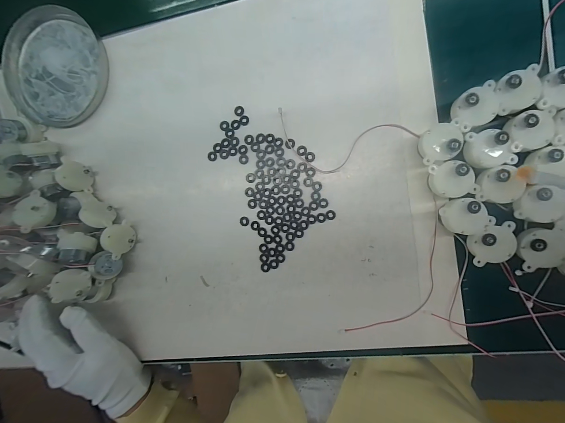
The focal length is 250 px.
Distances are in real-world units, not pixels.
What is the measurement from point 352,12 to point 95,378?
0.457 metres

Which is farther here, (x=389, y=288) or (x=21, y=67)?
(x=21, y=67)

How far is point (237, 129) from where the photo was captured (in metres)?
0.268

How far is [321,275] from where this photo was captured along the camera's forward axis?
259 mm

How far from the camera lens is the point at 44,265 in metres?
0.248

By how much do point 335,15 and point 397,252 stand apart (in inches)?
9.70

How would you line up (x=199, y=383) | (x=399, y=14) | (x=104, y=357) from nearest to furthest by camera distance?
(x=399, y=14)
(x=104, y=357)
(x=199, y=383)

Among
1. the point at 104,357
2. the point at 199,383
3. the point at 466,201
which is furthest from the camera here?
the point at 199,383

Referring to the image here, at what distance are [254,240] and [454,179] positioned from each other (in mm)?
198

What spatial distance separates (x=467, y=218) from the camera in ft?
0.699

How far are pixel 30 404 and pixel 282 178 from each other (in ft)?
2.193

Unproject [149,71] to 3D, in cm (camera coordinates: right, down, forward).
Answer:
(-14.8, -15.7, 27.4)

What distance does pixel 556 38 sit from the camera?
8.60 inches

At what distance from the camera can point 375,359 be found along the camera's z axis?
0.874 ft

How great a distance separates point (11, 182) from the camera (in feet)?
0.831

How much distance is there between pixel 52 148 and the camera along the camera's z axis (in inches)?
11.55

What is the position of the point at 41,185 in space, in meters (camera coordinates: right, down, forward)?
(-0.264, -0.029, 0.269)

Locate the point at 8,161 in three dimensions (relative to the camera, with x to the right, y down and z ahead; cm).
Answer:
(-31.5, -5.8, 28.3)

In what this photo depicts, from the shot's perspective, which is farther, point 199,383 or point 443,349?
point 199,383

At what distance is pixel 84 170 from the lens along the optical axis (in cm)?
28.2

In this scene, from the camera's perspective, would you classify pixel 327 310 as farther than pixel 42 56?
No

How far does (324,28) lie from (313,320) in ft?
0.988

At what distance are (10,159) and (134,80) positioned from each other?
0.169 m
